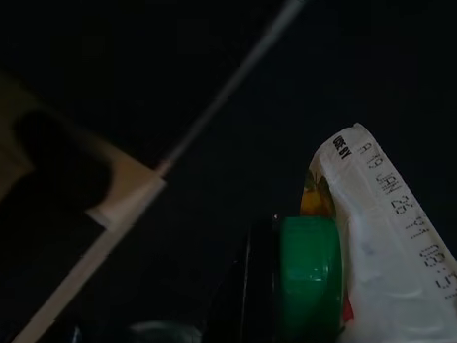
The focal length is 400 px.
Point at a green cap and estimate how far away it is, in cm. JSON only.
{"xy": [310, 279], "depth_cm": 7.9}
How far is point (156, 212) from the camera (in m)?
0.693
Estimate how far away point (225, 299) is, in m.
0.077
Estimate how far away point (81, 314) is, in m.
0.647
